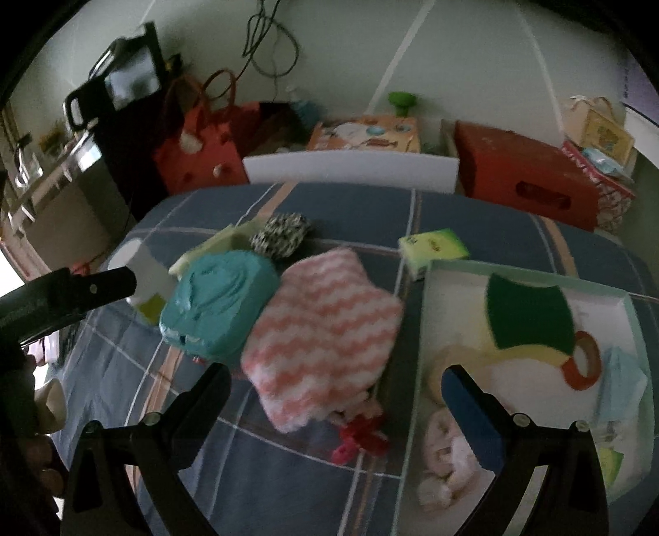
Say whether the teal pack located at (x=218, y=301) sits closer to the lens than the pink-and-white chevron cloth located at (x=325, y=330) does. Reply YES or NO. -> YES
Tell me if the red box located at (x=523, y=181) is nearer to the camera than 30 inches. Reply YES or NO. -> YES
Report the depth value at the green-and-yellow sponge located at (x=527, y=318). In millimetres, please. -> 162 millimetres
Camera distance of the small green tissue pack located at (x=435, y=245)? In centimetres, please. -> 23.6 centimetres
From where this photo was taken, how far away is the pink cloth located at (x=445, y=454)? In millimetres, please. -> 122 millimetres
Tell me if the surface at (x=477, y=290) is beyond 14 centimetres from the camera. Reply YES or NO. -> YES
